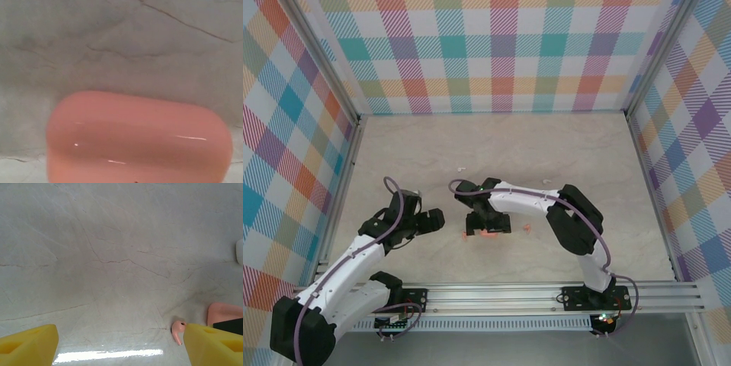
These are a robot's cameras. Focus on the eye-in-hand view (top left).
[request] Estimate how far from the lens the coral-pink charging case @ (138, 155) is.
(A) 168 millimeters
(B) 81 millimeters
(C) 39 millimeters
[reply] B
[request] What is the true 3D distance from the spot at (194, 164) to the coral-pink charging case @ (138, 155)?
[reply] 17 millimeters.
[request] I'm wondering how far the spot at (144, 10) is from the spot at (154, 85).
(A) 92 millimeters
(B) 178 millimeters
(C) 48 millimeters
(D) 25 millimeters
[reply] D
